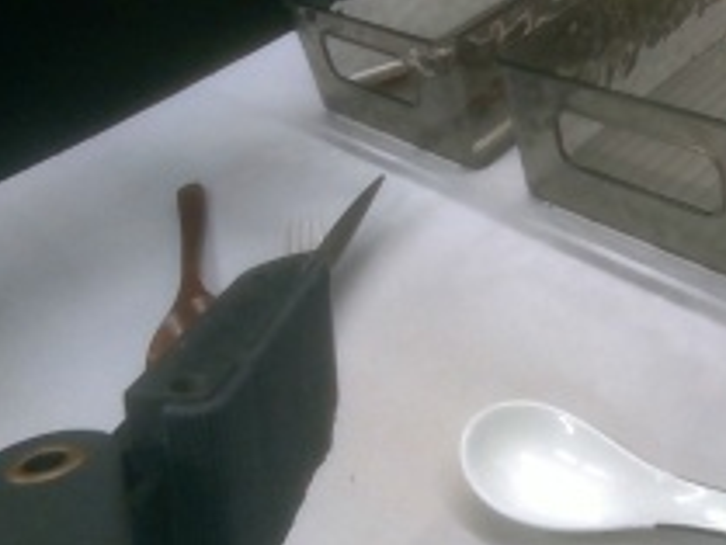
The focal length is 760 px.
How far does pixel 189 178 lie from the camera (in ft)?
1.609

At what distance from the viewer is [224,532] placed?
7.2cm

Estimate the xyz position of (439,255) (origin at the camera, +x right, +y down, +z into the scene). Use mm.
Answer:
(38, -8, 361)

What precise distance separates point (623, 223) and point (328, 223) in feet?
0.517

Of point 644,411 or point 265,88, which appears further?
point 265,88

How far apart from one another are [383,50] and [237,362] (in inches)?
13.70

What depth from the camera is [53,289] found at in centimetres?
43.9

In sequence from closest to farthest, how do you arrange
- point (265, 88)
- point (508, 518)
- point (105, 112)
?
point (508, 518), point (265, 88), point (105, 112)

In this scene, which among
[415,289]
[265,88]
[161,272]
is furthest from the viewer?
[265,88]

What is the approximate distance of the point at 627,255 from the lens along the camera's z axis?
0.318m

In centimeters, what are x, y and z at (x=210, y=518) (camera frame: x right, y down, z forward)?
(-1.3, 2.2, 7.1)

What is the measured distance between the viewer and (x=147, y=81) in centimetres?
137.1

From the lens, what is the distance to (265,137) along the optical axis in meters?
0.502

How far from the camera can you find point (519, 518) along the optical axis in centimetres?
23.1

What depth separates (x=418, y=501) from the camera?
265 millimetres

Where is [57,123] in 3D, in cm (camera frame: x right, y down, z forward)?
(-48.6, -24.5, 133.0)

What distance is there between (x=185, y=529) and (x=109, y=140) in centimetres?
52.6

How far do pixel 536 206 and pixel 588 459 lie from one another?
15.5cm

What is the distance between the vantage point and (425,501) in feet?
0.865

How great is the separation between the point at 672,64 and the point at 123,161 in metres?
0.357

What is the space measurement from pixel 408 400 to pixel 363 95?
8.57 inches

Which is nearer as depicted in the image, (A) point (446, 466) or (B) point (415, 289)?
(A) point (446, 466)
